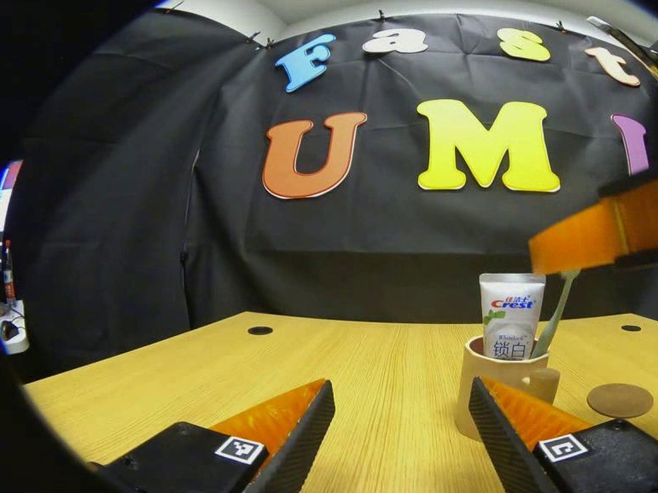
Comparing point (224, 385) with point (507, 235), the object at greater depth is point (507, 235).
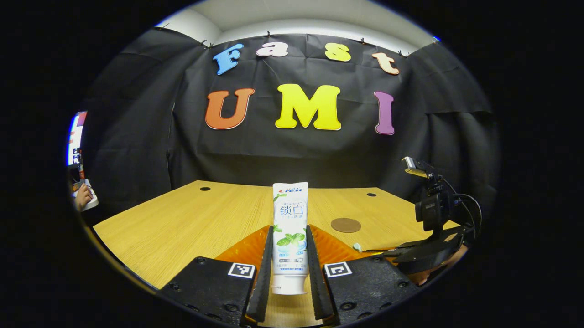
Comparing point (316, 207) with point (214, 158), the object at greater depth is point (214, 158).
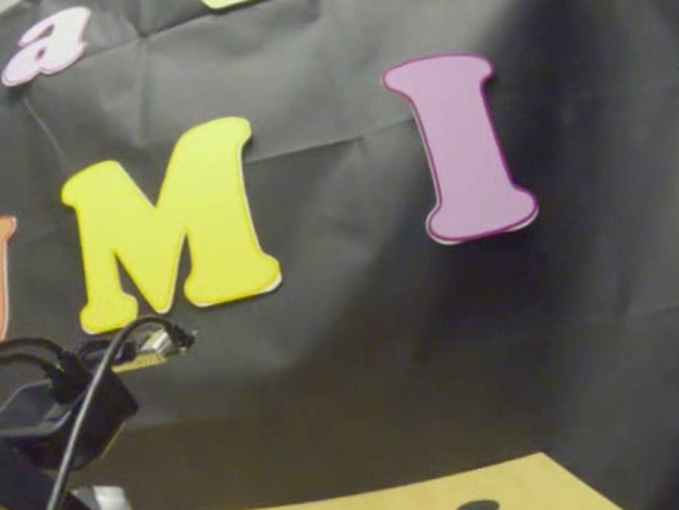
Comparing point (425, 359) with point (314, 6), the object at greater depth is point (314, 6).
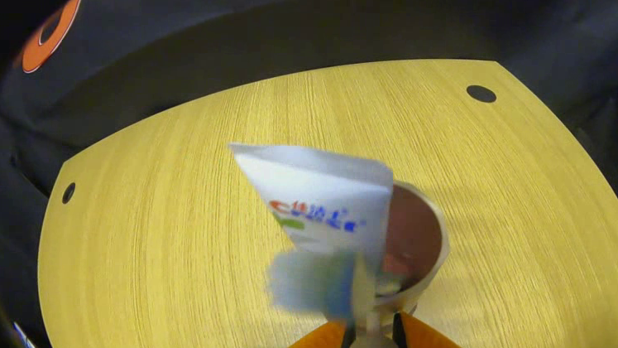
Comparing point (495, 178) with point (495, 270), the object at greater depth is point (495, 178).
